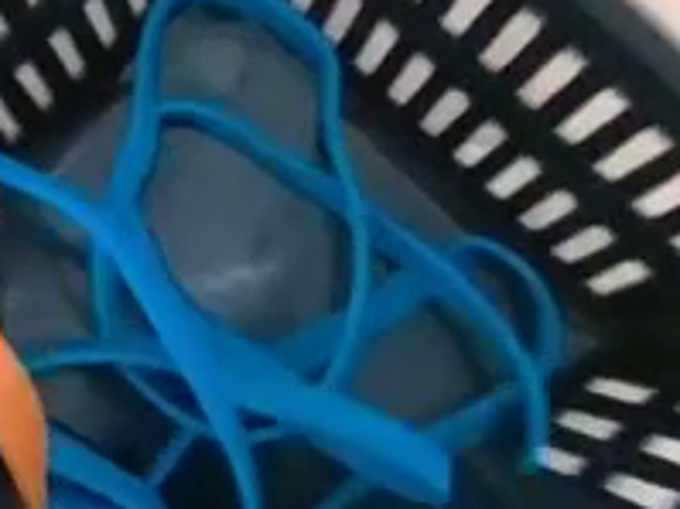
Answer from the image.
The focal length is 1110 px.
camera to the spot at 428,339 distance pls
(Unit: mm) The spot at 428,339 sits 177 millimetres from the camera.
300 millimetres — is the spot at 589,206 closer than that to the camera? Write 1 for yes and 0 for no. 1
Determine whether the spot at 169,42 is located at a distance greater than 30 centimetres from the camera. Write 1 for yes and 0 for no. 0
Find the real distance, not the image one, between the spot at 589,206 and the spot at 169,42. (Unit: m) The vector from the spot at 589,206 to the spot at 169,42 has a length of 0.068 metres.
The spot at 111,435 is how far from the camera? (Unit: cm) Along the camera's viewing axis, the spot at 111,435 is 16.8 centimetres out.
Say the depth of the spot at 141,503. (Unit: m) The spot at 141,503 is at a depth of 0.158 metres.
